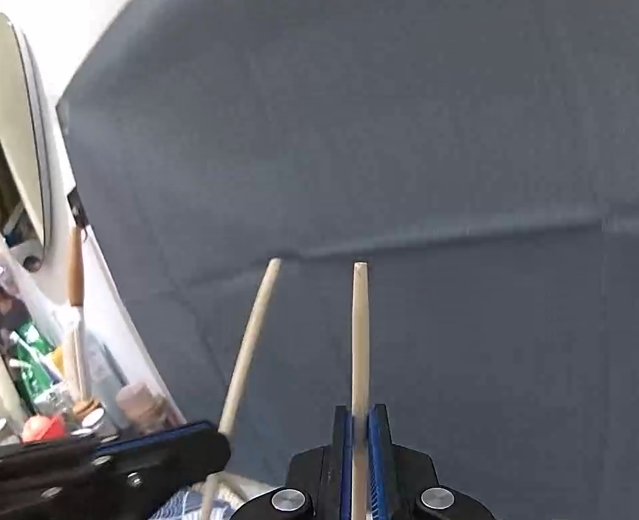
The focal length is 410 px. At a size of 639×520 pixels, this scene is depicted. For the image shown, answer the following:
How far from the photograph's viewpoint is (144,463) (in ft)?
0.400

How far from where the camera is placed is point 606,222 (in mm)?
177

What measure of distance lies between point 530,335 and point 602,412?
7.7 centimetres

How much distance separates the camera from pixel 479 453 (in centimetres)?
28.0

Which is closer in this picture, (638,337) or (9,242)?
(638,337)

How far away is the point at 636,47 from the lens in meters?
0.137

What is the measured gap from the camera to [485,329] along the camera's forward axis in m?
0.242

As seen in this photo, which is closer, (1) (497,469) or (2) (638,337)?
(2) (638,337)

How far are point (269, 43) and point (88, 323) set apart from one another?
644 mm

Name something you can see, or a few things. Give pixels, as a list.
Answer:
- oval mirror (11, 132)

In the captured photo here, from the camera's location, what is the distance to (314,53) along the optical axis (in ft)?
0.798

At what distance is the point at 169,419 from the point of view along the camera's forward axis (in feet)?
1.945

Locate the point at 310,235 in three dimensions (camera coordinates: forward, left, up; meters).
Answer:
(0.297, 0.006, 0.018)

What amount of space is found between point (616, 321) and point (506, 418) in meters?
0.109

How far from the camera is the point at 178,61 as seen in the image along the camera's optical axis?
314mm

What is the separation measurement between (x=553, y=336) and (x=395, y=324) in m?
0.109

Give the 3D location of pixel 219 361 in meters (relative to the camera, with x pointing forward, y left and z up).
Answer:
(0.445, 0.114, -0.112)

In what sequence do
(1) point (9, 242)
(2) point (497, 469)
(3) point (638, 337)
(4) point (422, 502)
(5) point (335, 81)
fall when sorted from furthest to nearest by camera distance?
1. (1) point (9, 242)
2. (2) point (497, 469)
3. (5) point (335, 81)
4. (3) point (638, 337)
5. (4) point (422, 502)
